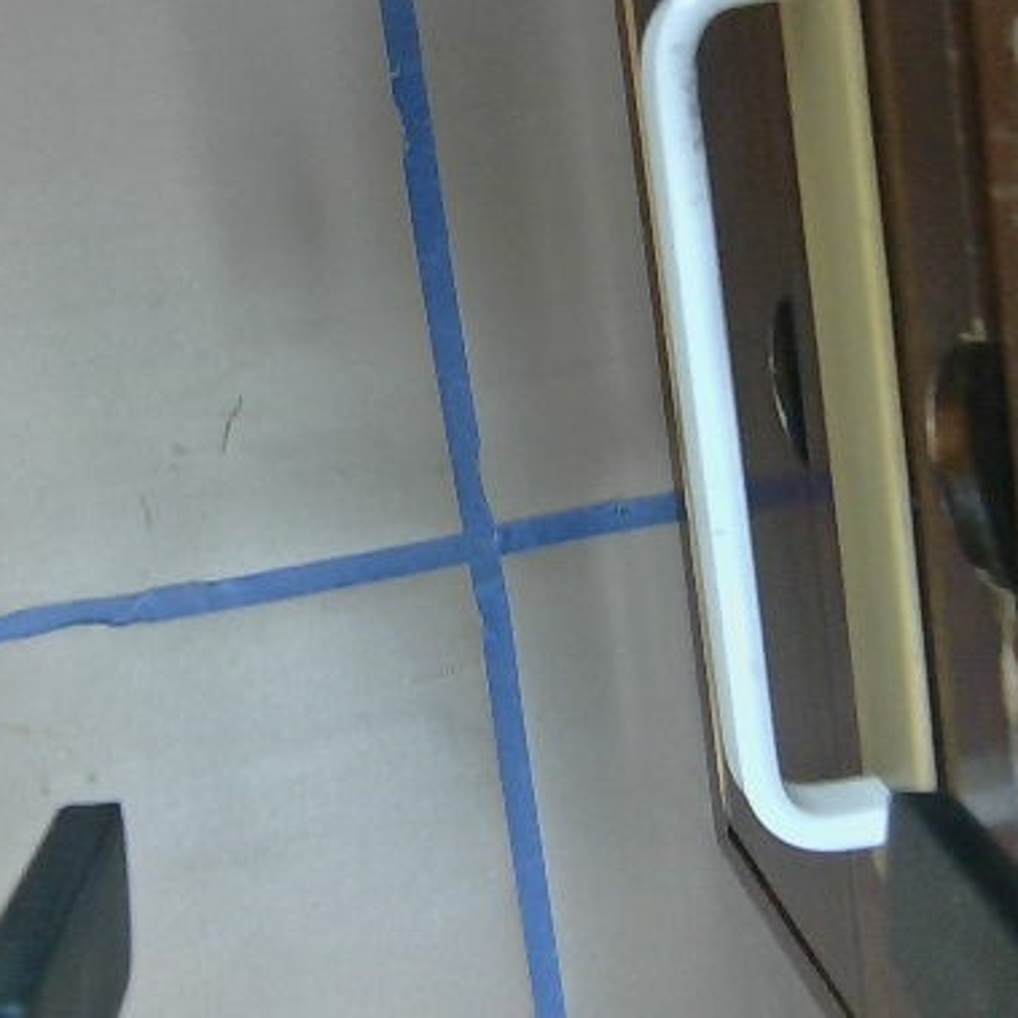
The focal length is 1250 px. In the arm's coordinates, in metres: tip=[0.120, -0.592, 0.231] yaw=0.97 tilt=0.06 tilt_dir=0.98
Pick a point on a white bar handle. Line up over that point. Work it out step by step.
White bar handle: pixel (828, 815)
Spot straight below the gripper: (401, 481)
Gap right in the image: about 0.072 m
Gap up in the image: about -0.036 m
Image right, in the arm's axes = (cos(yaw), sin(yaw)) = (cos(0.97), sin(0.97)) = (0.565, 0.825)
Image up, in the arm's axes = (-sin(yaw), cos(yaw)) = (-0.825, 0.565)
Move = gap right * image right + gap up * image up = 0.072 * (0.565, 0.825) + (-0.036) * (-0.825, 0.565) = (0.070, 0.039) m
Target = tip + move = (0.120, -0.592) + (0.070, 0.039) = (0.190, -0.553) m
Distance to move = sqrt(0.070^2 + 0.039^2) = 0.080 m
Lined up before the move (within 0.02 m)? 0.080 >= 0.02, so no
